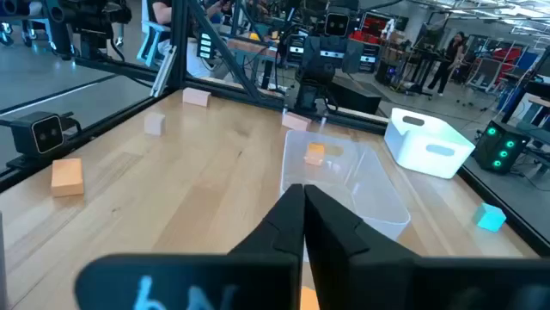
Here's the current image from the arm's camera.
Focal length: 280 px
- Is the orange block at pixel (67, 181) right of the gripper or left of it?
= left
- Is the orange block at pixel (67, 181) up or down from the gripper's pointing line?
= down
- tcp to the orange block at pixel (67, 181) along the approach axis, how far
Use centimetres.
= 19.4
